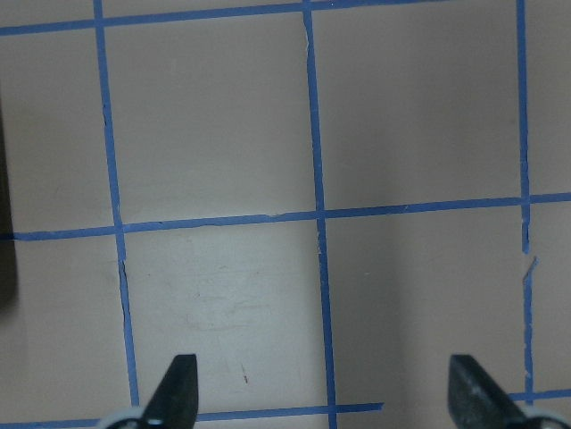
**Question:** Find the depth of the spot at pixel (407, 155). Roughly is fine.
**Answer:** about 48 cm

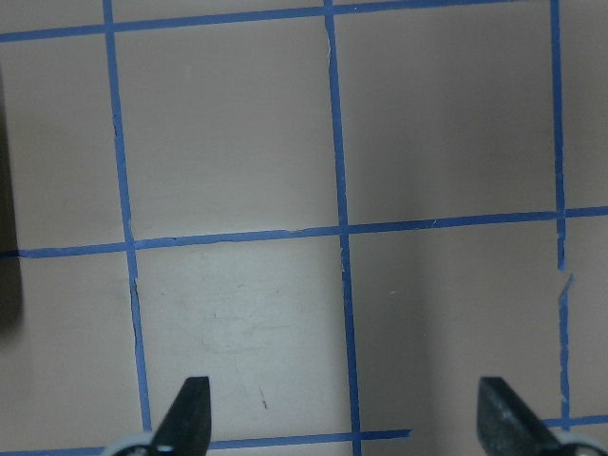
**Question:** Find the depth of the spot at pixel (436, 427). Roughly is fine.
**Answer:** about 50 cm

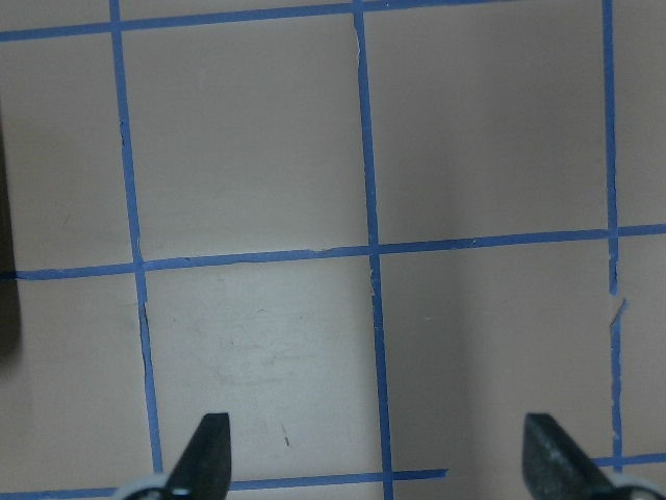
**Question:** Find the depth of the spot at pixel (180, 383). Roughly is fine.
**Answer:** about 49 cm

